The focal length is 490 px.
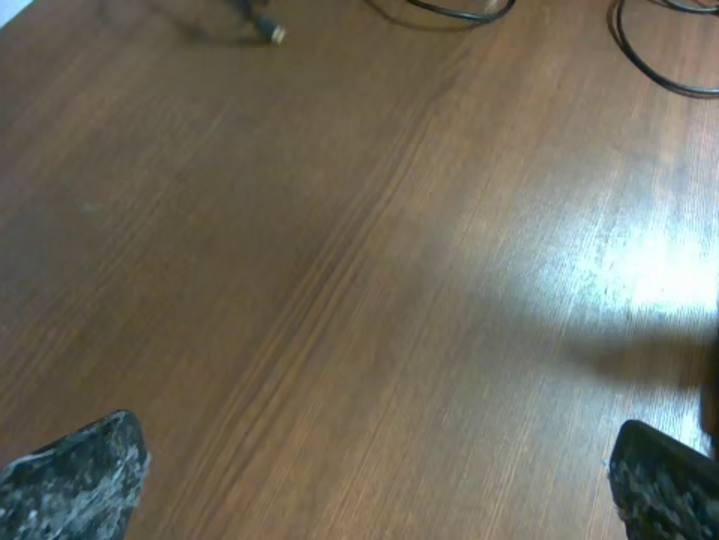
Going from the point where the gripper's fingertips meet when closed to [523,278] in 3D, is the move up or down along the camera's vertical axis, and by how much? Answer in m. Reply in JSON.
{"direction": "up", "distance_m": 0.027}

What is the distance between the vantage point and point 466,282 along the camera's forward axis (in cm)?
40.7

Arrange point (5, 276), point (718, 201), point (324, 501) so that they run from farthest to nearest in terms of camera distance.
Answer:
point (718, 201)
point (5, 276)
point (324, 501)

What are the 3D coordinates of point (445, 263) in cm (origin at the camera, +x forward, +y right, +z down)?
(41.3, 7.4, -0.6)

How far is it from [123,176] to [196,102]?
0.099m

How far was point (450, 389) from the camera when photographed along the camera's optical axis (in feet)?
1.215

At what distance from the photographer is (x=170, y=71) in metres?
0.482

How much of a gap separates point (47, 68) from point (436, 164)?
38.0 centimetres

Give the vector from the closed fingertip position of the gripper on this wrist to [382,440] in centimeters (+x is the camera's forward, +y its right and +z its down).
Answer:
(25.8, 1.3, 9.0)

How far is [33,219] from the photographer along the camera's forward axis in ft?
1.350

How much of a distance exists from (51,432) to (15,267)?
0.136 meters

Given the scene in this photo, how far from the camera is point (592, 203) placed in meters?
0.446

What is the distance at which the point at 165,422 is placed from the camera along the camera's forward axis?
1.156 feet

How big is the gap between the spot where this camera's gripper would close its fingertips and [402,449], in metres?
0.275

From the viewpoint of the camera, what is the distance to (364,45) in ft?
1.672

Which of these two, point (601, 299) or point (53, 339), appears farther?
point (601, 299)

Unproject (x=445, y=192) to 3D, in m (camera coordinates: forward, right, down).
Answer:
(0.441, 0.079, -0.070)

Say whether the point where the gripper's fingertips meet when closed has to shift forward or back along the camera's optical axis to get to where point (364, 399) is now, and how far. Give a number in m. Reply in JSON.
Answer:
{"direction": "forward", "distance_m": 0.269}

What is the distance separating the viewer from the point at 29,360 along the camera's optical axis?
36.6cm

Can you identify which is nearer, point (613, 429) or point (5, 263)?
point (613, 429)

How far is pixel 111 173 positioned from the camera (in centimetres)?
43.3

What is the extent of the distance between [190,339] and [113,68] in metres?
0.289

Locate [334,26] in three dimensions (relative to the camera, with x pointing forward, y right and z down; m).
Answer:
(0.519, -0.025, -0.260)

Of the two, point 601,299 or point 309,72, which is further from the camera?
point 309,72

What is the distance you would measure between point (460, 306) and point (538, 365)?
0.253ft

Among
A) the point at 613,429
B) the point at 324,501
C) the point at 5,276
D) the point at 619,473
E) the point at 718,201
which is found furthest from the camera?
the point at 718,201

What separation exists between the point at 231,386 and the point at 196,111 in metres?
0.260
